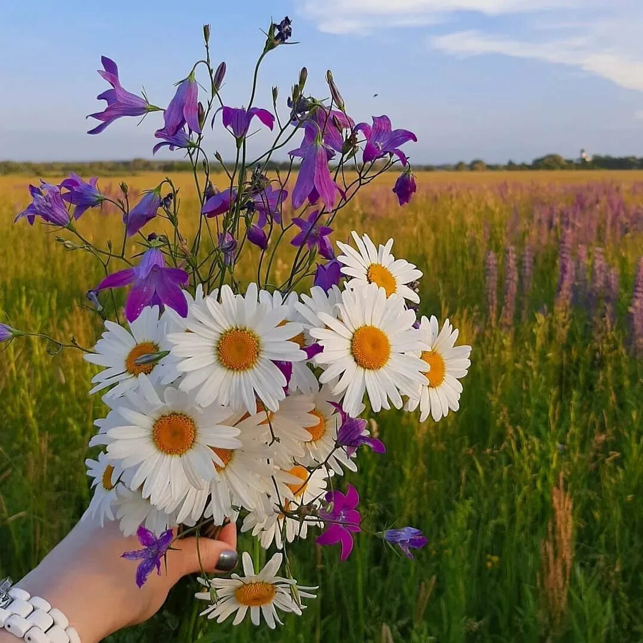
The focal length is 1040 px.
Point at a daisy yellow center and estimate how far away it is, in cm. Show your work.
Location: (174, 433)
Edge pixels: (152, 437), (196, 429)
Size in pixels = √((196 − 152)² + (437 − 429)²) = 45 px
Real size ≈ 2.1 cm
Distance from the camera = focal length × real size / size in pixels = 1040 × 2.1 / 45 = 48.5 cm
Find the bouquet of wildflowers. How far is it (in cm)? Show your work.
Location: (252, 342)
Edge pixels: (252, 621), (270, 27)
Size in pixels = √((270 − 252)² + (621 − 27)²) = 594 px
Real size ≈ 29.4 cm
Distance from the camera = focal length × real size / size in pixels = 1040 × 29.4 / 594 = 51.5 cm
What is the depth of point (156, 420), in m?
0.482
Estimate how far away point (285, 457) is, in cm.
49.7
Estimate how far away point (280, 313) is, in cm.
47.8
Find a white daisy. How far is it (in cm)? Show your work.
Location: (236, 350)
Edge pixels: (180, 371), (300, 327)
Size in pixels = √((300 − 180)² + (371 − 327)²) = 128 px
Real size ≈ 5.9 cm
Distance from the camera = focal length × real size / size in pixels = 1040 × 5.9 / 128 = 47.9 cm
